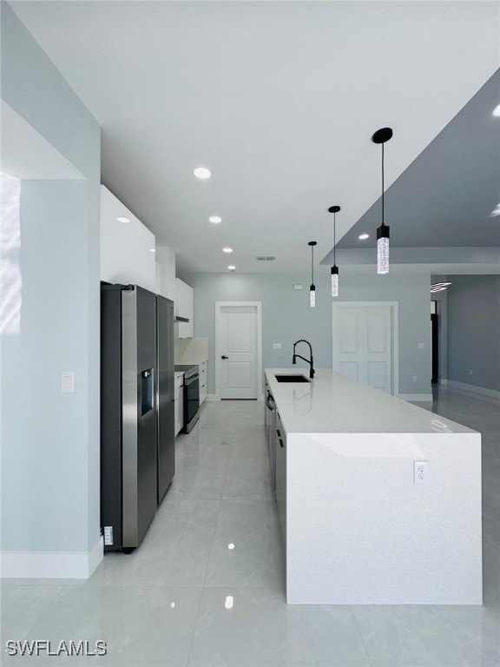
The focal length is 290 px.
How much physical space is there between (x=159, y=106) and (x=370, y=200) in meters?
2.04

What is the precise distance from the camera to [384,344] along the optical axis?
6.32 meters

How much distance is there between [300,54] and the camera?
1305 mm

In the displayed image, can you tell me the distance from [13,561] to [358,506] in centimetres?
193

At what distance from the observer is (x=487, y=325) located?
668 centimetres

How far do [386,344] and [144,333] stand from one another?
5.75 meters

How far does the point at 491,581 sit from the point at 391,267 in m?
5.11

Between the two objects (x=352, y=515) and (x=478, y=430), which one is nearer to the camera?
(x=352, y=515)

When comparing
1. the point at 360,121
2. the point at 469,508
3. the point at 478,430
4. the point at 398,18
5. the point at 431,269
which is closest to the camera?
the point at 398,18

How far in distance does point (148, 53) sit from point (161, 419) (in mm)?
2207

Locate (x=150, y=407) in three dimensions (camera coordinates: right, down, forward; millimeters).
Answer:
(-712, 531, 2057)

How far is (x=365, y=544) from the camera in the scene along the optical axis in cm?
145

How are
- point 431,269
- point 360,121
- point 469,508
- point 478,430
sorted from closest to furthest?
point 469,508 → point 360,121 → point 478,430 → point 431,269

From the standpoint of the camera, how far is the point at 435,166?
2695 millimetres

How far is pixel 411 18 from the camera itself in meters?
1.15

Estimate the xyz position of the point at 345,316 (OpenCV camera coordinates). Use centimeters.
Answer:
(211, -37, 632)

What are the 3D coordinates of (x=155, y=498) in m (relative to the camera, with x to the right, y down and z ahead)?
(-0.71, 1.25, 2.16)

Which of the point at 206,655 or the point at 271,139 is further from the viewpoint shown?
the point at 271,139

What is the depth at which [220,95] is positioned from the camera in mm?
1527

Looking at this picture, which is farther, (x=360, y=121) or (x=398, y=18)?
(x=360, y=121)

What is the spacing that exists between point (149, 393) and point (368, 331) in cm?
543

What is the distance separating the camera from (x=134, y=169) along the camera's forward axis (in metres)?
2.23

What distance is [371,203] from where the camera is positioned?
9.32ft
